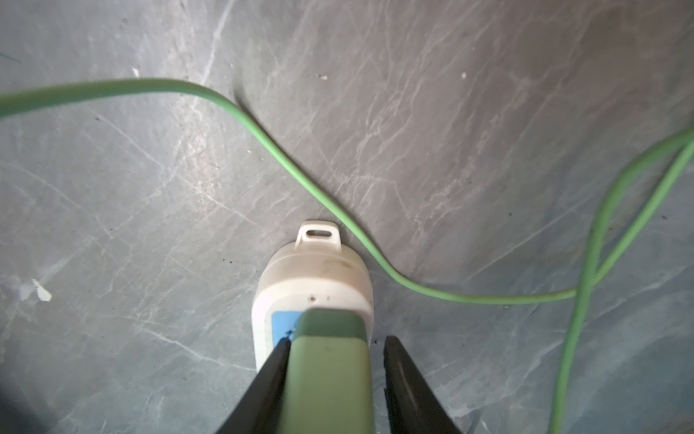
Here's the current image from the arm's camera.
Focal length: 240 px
Q: What is the distance between the camera and the green plug at (328, 375)? No need to be exact.
A: around 73 mm
Q: How far forward until the jaws are level with the strip at (311, 277)? No need to be exact.
A: around 10 mm
Q: The strip at (311, 277): lateral and vertical shift needed to align the TCP? No need to be exact.
A: left by 11 mm and up by 25 mm
Q: What left-right shift would put the TCP in line with the green plug at (328, 375)? No need to be exact.
A: left by 4 mm
